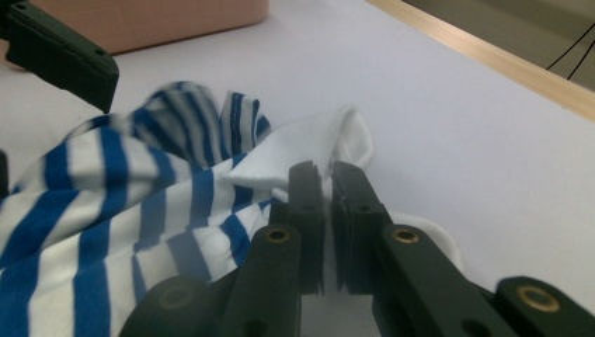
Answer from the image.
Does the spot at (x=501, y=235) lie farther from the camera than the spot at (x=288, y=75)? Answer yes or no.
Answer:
No
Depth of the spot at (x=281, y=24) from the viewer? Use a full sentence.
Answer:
The distance from the camera to the spot at (x=281, y=24) comes out to 13.1 inches.
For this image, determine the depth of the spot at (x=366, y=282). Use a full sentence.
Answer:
Relative to the camera, the spot at (x=366, y=282) sits at a depth of 3.0 inches.
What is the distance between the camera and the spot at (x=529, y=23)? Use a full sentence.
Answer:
From where the picture was taken, the spot at (x=529, y=23) is about 43.7 inches away.
